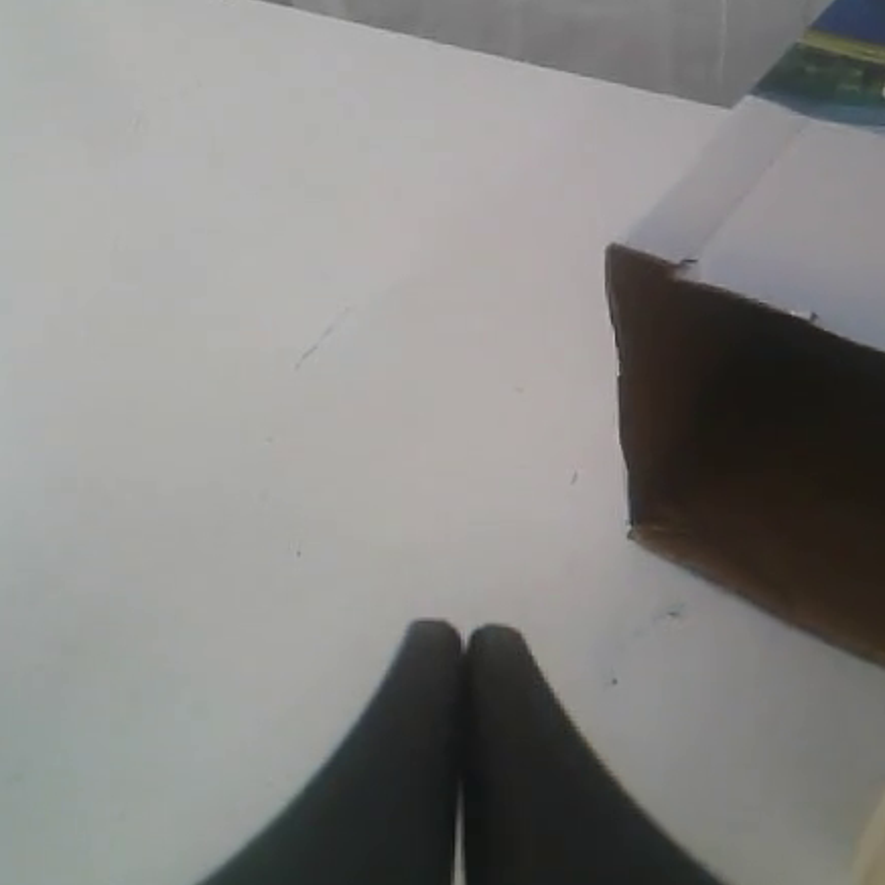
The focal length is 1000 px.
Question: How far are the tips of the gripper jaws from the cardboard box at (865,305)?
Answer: The cardboard box at (865,305) sits 183mm from the gripper's fingertips.

